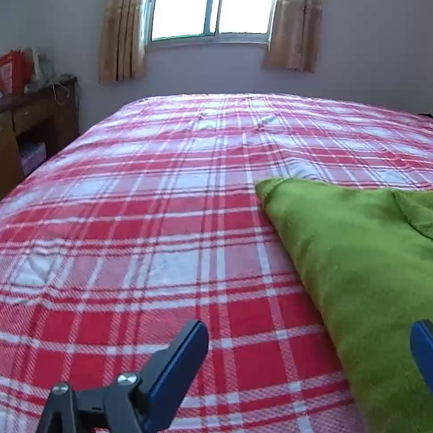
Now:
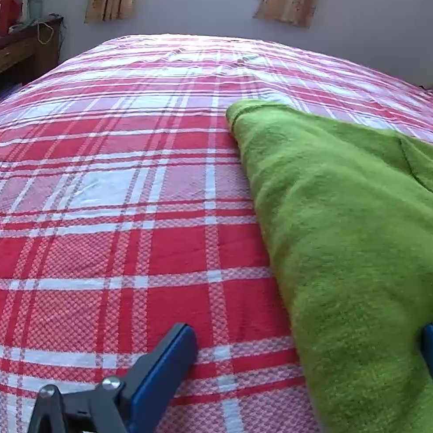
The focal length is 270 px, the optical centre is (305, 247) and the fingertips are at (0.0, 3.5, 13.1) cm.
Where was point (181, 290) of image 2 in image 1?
[258, 346]
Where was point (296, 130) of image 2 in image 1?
[318, 204]
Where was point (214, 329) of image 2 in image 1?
[287, 371]
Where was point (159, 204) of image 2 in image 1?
[227, 281]
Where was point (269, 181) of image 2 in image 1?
[306, 256]
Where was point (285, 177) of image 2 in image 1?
[317, 251]
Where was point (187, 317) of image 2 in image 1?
[265, 365]
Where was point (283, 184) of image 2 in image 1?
[317, 257]
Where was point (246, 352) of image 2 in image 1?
[311, 385]
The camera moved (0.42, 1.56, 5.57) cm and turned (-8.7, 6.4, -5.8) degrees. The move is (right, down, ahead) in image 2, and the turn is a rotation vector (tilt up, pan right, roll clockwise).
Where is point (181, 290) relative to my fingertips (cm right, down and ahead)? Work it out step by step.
Match in image 1: (258, 346)
Lens distortion: too large to triangulate
Estimated depth ≈ 12.3 cm
Right of the camera ≈ -6.2 cm
Down from the camera ≈ 2.1 cm
From the fingertips = (right, down, depth) - fingertips = (-6.2, 2.1, 12.3) - (0.0, 3.5, 13.1) = (-6.2, -1.4, -0.8) cm
Would closing now pinch that exact spot? no
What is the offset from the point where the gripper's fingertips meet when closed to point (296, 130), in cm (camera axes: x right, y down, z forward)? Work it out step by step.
Match in image 1: (318, 204)
Lens distortion: too large to triangulate
Estimated depth ≈ 18.2 cm
Right of the camera ≈ -0.6 cm
Down from the camera ≈ -8.5 cm
From the fingertips = (right, down, depth) - fingertips = (-0.6, -8.5, 18.2) - (0.0, 3.5, 13.1) = (-0.6, -12.0, 5.1) cm
Would closing now pinch that exact spot? no
